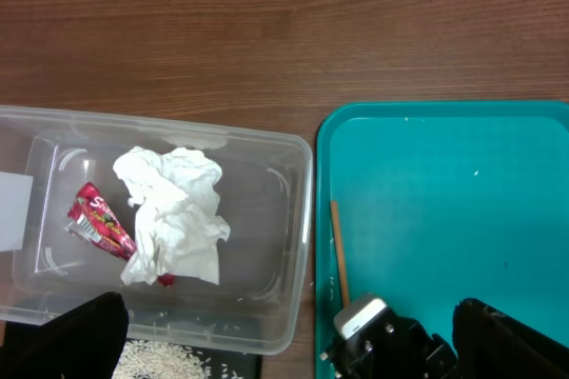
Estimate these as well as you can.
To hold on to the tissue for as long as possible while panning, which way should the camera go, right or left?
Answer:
Left
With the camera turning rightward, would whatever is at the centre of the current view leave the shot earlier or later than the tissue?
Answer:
Later
